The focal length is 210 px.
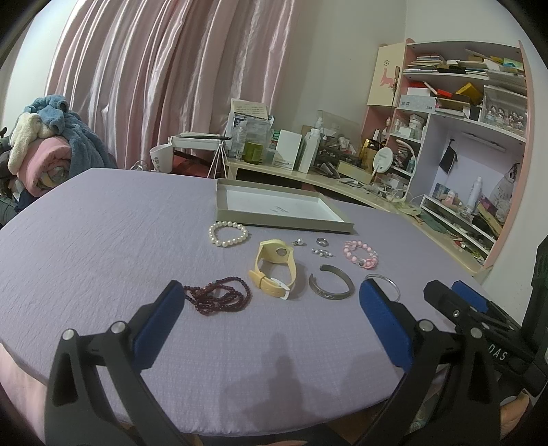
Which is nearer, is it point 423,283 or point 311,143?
point 423,283

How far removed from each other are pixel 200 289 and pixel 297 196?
16.81 inches

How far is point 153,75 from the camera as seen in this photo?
0.785m

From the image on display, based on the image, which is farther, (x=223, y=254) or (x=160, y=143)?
(x=160, y=143)

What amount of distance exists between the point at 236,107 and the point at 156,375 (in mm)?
1075

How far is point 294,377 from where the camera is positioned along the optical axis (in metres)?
0.154

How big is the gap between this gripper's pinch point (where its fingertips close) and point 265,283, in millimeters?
115

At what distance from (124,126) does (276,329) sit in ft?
4.289

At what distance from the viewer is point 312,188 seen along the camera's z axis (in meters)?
1.000

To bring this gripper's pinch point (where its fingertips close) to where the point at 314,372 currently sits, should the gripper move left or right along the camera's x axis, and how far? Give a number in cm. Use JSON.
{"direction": "right", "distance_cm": 3.9}

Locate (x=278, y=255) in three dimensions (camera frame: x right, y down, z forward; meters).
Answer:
(0.008, 0.043, 0.293)

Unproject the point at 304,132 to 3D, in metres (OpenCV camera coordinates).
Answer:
(0.201, -0.591, 1.271)

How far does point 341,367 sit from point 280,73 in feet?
4.225

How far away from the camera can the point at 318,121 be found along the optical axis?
48.44 inches

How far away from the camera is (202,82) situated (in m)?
0.913

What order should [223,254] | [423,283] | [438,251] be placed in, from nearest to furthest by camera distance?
[223,254]
[423,283]
[438,251]

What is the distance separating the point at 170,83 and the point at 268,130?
634mm

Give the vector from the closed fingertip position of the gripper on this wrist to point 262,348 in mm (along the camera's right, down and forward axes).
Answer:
(-11, 84, 47)

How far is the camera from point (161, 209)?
0.364 meters

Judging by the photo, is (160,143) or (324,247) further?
(160,143)

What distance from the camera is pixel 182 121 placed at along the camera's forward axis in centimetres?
104.3

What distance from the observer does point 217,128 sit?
1.114m

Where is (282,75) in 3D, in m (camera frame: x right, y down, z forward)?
(0.053, -0.847, 0.988)

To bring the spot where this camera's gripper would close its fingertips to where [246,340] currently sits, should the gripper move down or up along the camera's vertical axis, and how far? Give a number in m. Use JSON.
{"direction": "down", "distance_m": 0.079}

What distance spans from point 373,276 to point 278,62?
47.40 inches

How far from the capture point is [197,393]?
0.393ft

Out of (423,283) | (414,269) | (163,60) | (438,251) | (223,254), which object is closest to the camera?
(223,254)
